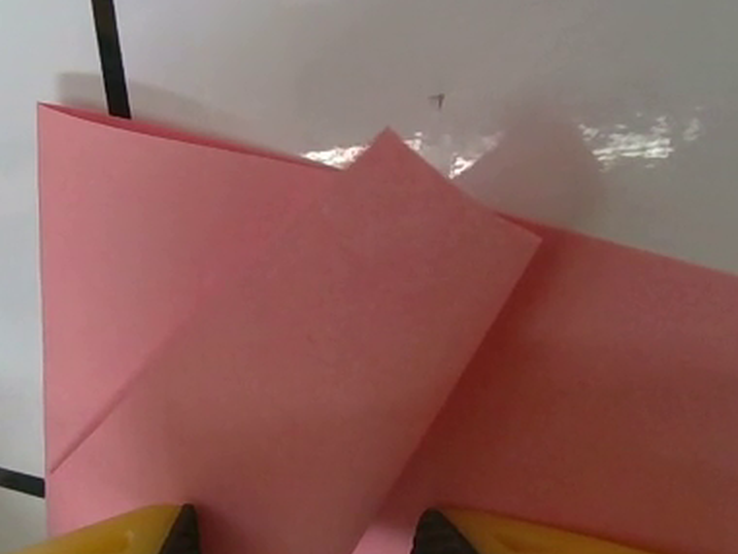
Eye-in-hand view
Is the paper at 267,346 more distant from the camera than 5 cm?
Yes.
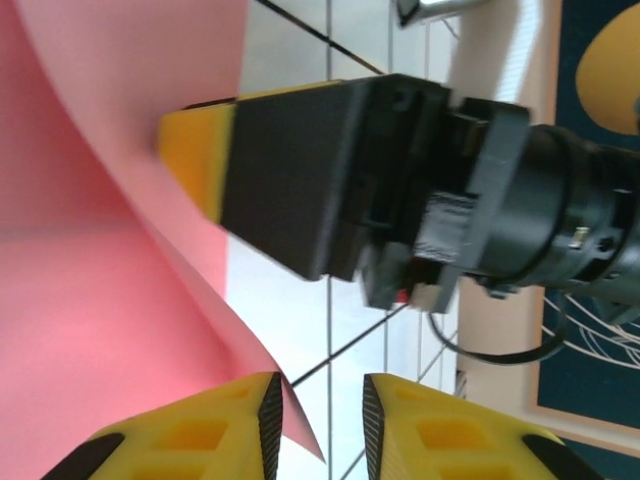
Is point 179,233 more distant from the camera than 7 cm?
Yes.
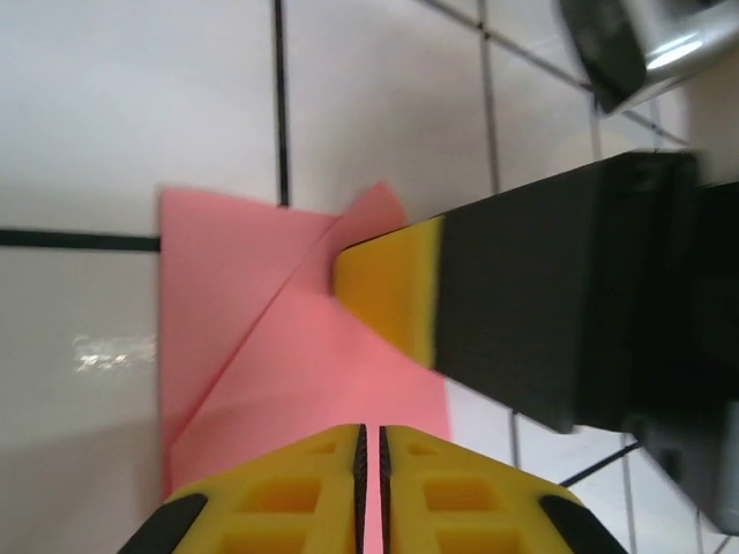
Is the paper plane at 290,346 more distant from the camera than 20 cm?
No.
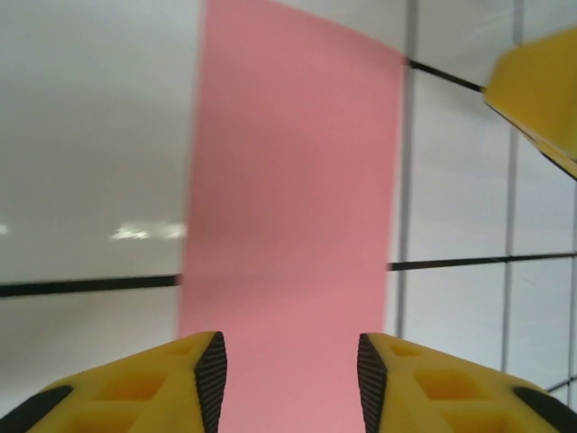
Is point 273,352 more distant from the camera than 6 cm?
Yes.
